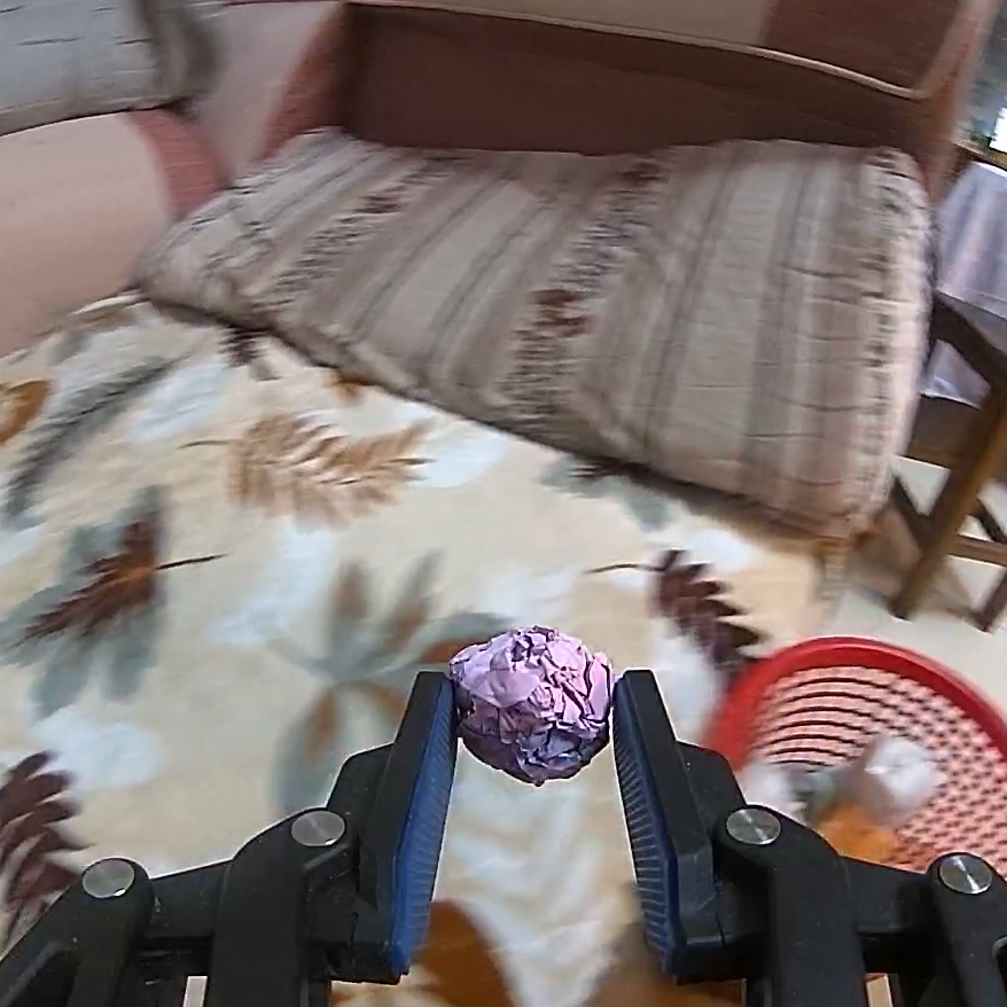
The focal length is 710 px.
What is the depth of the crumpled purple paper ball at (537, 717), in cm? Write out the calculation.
True size: about 2.7 cm
Edges: (522, 628), (549, 781)
Size in the image = sqrt((549 - 522)^2 + (781 - 628)^2) = 155 px
Distance from the camera = focal length * true size / size in the image = 710 * 2.7 / 155 = 12.4 cm
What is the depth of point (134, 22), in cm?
61.1
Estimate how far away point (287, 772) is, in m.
0.283
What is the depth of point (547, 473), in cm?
49.8
